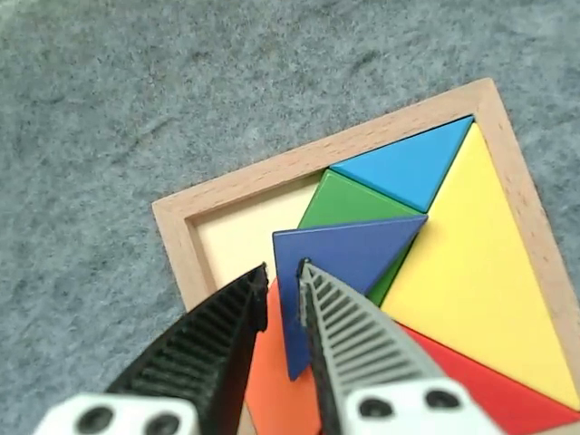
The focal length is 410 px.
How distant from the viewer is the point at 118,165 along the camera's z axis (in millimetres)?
154

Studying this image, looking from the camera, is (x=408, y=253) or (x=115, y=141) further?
(x=115, y=141)

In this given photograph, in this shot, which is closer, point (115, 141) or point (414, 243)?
point (414, 243)

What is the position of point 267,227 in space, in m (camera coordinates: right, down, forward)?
(-0.008, 0.004, 0.145)

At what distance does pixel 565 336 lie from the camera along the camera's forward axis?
126mm

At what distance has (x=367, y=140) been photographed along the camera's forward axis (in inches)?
5.27

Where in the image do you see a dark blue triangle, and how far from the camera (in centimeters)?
[343, 258], 12.7 centimeters

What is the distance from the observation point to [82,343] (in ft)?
0.511

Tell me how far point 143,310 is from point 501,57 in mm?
154

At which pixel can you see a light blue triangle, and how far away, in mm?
(407,169), 131 mm

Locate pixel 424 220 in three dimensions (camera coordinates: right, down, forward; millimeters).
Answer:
(42, 1, 127)

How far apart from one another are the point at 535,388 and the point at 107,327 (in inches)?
5.79

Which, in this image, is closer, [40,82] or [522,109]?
[522,109]

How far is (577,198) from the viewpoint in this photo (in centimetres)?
13.4

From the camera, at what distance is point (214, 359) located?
90 mm

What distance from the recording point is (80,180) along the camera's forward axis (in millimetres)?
156

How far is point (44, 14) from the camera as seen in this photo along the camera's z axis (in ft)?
0.526

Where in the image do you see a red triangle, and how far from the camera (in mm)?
[507, 389], 127 mm

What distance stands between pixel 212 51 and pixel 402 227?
3.66 inches

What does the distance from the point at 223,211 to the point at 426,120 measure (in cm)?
7.5

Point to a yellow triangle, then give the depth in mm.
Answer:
(463, 271), 129 mm

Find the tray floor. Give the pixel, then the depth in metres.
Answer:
(241, 239), 0.146 metres

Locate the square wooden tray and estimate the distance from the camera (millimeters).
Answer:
(362, 142), 134 millimeters
